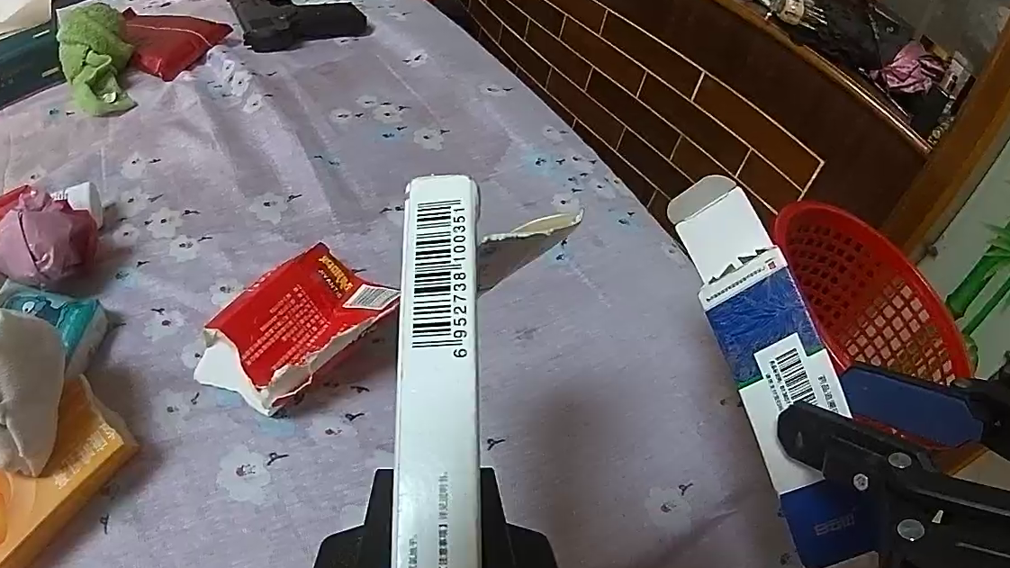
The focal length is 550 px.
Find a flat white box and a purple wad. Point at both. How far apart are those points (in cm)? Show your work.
Flat white box: at (437, 446), depth ≈ 8.8 cm
Purple wad: at (43, 239), depth ≈ 22.2 cm
Difference across the image ≈ 20.7 cm
Depth difference = 22.2 - 8.8 = 13.4 cm
Straight-line distance = √(difference across the image² + depth difference²) = √(20.7² + 13.4²) = 24.7 cm
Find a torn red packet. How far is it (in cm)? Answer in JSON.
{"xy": [295, 329], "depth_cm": 25.1}
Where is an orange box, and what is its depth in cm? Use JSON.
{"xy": [25, 509], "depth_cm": 16.6}
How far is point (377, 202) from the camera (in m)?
0.320
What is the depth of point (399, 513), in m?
0.085
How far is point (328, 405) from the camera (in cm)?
24.1
